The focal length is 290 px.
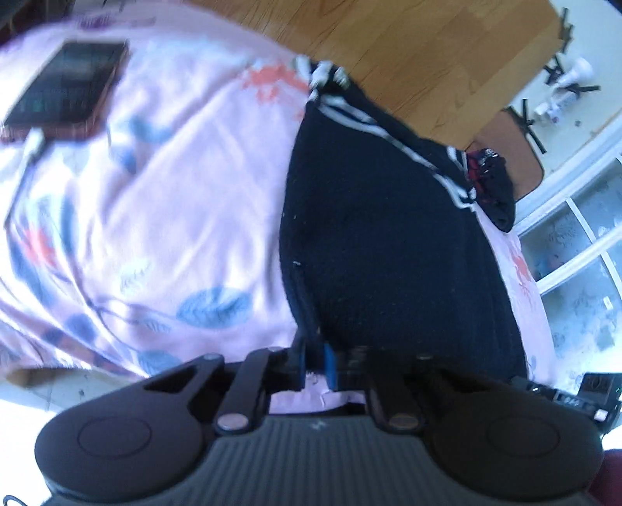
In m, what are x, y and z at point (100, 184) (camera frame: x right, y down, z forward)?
(-0.120, -0.044, 0.125)

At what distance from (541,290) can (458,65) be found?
2.243ft

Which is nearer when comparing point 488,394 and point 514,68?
point 488,394

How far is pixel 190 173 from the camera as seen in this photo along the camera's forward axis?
169mm

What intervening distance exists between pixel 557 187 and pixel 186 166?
1068mm

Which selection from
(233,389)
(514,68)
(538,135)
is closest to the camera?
(233,389)

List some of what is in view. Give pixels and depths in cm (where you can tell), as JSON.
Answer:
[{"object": "white cable", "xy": [32, 144]}, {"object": "bed", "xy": [163, 202]}, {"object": "phone", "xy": [65, 93]}, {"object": "wooden headboard", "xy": [407, 51], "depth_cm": 48.7}, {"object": "dark sweater", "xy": [389, 248]}]

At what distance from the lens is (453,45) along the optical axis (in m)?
0.459

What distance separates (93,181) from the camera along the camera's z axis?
124 mm

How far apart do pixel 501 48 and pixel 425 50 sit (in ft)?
0.678

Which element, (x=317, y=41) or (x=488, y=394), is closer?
(x=488, y=394)

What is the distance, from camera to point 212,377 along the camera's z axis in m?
0.078

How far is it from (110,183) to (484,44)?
0.750 m

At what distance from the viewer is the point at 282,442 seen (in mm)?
52

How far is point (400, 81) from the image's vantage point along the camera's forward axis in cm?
54.8

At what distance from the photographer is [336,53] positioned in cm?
50.5

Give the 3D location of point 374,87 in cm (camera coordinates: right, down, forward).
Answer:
(13.1, -39.9, 56.6)

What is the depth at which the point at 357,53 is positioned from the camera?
50.1cm
